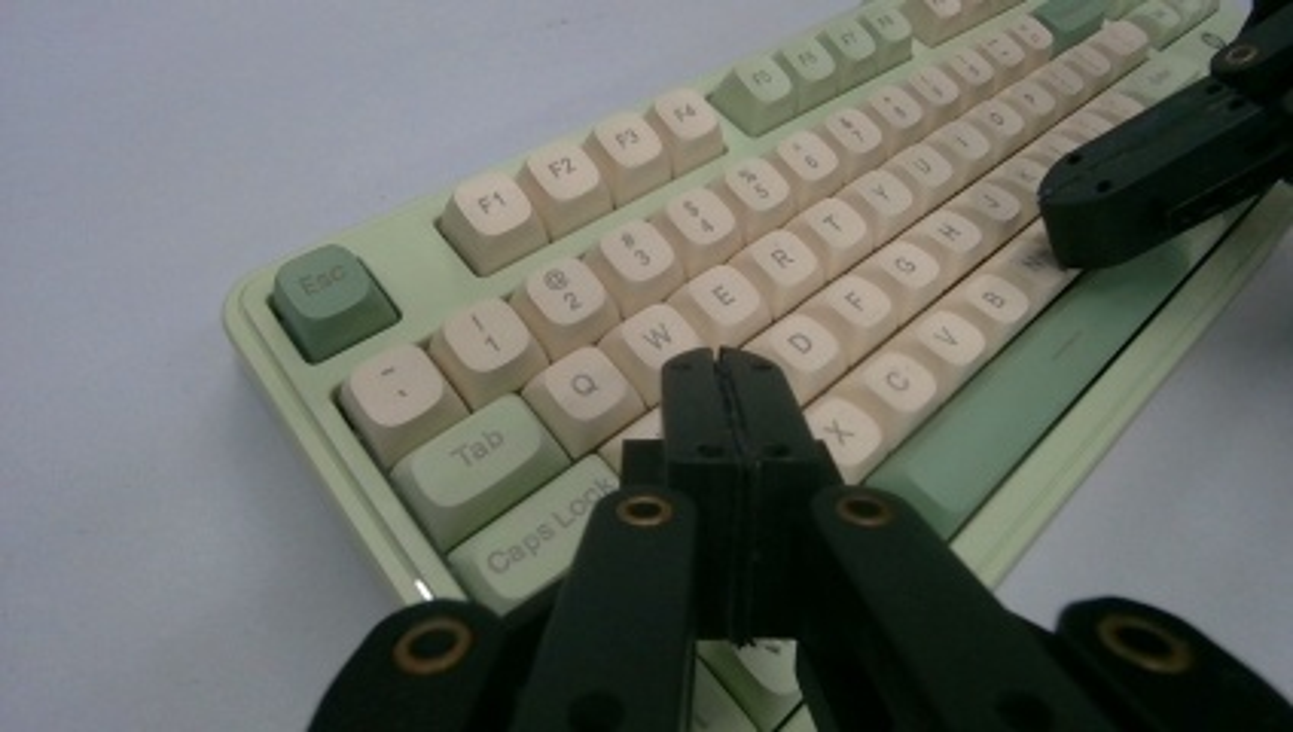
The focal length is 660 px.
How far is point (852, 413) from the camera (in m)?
0.132
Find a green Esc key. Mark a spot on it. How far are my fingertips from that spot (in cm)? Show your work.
Where the fingertips would meet: pixel (703, 410), depth ≈ 11.4 cm
Green Esc key: pixel (330, 288), depth ≈ 12.7 cm
Forward = object depth − fingertip depth = 12.7 − 11.4 = 1.3 cm
Right of the fingertips ≈ -7.0 cm
Down from the fingertips ≈ -2.3 cm
Distance = √(forward² + right² + down²) = √(1.3² + (-7.0)² + (-2.3)²) = 7.5 cm
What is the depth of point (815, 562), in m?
0.069
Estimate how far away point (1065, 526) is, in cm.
15.4
